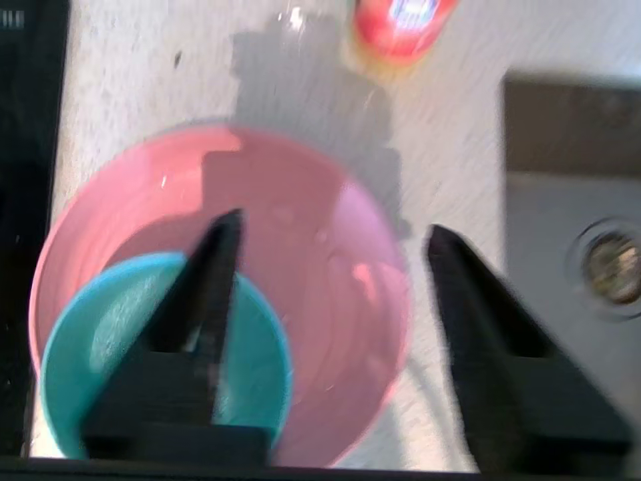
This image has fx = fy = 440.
Tell me the distance between the camera and the surface at (x=335, y=233).
1. 0.27 m 2. 0.17 m
1
How far back from the lens is the surface at (x=412, y=198)?
1. 0.29 m 2. 0.19 m
1
The surface at (x=416, y=456) is how far from the camera?
1. 0.16 m 2. 0.27 m
2
If you measured straight from the surface at (x=579, y=192) to the surface at (x=335, y=233) with a ruler, what would you get?
1. 0.12 m 2. 0.44 m 3. 0.18 m 4. 0.29 m
3
